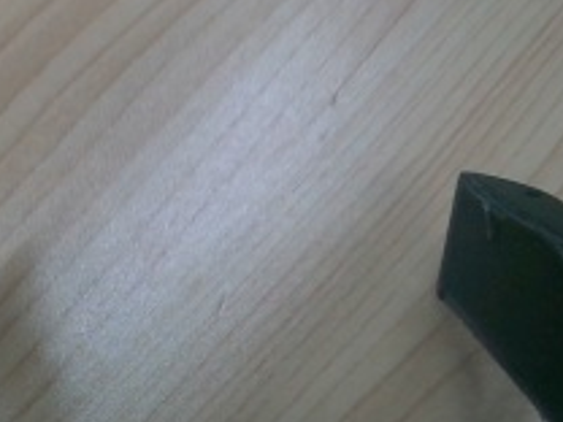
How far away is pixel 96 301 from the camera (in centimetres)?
10.5

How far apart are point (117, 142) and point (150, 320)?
38 millimetres

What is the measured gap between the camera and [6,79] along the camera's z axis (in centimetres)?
12.0

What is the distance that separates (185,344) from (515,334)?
5.2 cm

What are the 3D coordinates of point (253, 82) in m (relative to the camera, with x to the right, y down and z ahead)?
(-0.007, -0.028, 0.128)

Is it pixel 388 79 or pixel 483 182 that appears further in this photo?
pixel 388 79

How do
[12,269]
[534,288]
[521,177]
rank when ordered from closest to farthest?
[534,288]
[12,269]
[521,177]

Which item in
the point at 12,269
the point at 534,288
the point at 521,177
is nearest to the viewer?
the point at 534,288

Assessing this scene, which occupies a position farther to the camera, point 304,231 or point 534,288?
point 304,231

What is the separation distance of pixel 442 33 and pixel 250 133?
0.05m

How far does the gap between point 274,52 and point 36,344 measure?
7.9 cm

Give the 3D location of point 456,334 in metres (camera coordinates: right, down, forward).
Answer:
(0.031, 0.022, 0.113)

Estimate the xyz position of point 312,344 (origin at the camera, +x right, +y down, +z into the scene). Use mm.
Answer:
(5, 24, 108)

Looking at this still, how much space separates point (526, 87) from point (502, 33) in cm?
1.4

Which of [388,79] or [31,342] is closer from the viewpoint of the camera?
[31,342]

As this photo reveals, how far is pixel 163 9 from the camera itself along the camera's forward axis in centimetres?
13.2

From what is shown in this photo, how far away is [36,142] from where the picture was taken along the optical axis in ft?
0.38

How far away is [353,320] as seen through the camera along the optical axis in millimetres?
111

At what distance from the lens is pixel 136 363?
10.2 cm

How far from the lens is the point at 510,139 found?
13.0 centimetres

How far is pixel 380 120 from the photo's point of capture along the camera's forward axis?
12.8 cm

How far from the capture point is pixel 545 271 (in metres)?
0.08
